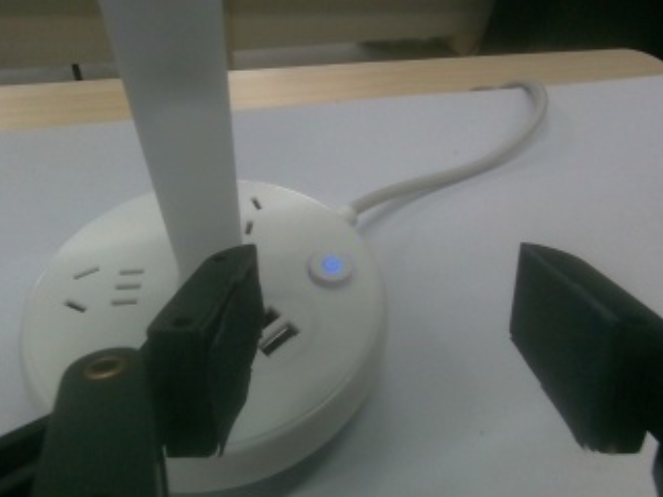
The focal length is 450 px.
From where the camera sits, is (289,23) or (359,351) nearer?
(359,351)

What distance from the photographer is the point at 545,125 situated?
303 mm

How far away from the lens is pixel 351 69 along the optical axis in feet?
1.24

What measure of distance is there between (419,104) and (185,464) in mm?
264

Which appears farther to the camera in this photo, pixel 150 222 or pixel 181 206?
pixel 150 222

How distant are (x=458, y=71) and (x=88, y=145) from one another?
0.979 feet

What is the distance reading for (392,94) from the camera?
0.35 m

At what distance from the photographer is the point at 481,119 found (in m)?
0.30

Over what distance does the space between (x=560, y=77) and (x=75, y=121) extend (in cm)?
38.7

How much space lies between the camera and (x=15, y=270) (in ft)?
0.61

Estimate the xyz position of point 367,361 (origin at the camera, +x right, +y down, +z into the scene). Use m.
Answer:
(0.011, 0.035, 0.137)

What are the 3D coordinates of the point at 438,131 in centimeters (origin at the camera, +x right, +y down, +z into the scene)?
(6.8, -7.4, 28.2)

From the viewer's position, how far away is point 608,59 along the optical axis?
433 millimetres

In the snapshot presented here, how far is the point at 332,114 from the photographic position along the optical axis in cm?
28.7

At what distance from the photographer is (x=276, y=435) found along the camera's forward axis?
0.396ft

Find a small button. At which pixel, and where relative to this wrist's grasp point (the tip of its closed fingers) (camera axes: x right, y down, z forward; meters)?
(328, 268), offset (-0.014, -0.001, 0.044)

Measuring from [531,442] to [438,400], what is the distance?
0.03 meters
